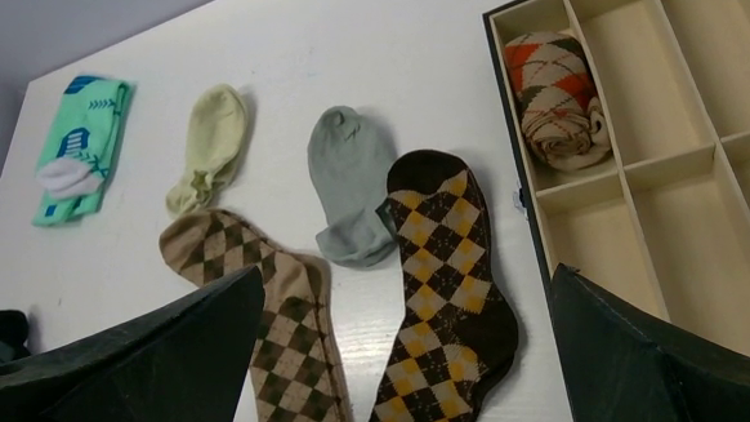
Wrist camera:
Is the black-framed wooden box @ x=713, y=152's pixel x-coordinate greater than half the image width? yes
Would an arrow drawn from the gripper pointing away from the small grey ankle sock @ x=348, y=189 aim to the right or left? right
